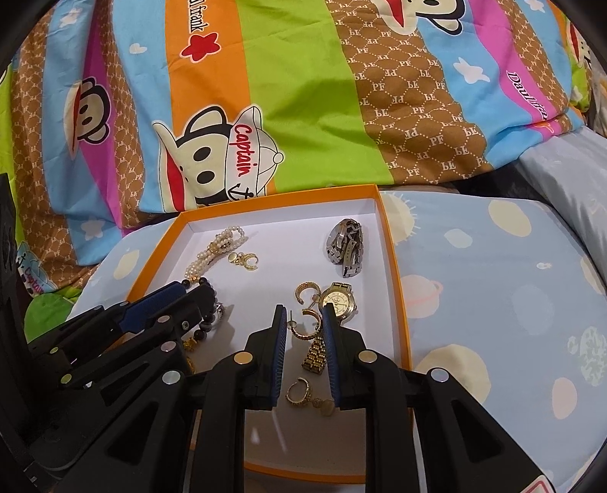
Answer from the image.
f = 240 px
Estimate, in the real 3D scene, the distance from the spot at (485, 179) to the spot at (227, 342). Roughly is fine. Roughly 34 centimetres.
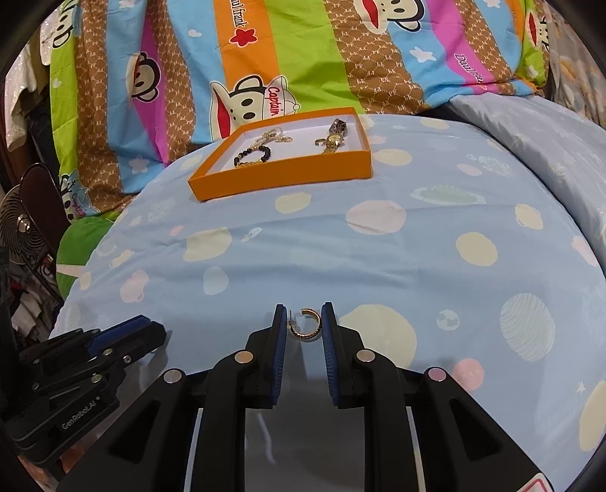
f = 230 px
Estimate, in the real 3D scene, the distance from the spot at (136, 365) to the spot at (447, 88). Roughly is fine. Roughly 65 centimetres.
